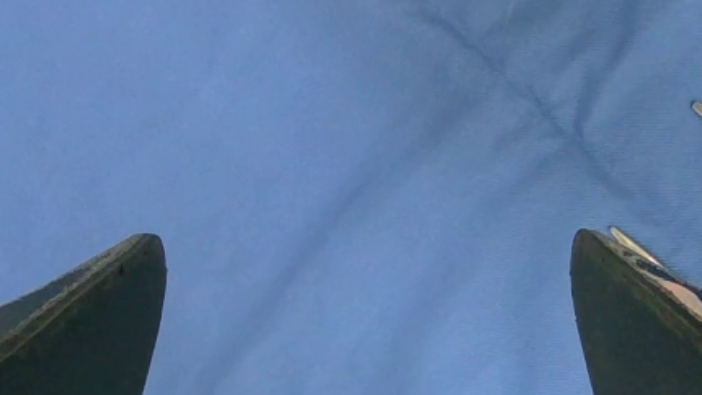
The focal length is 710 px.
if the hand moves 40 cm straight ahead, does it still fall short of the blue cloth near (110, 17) no
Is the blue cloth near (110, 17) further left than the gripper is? yes
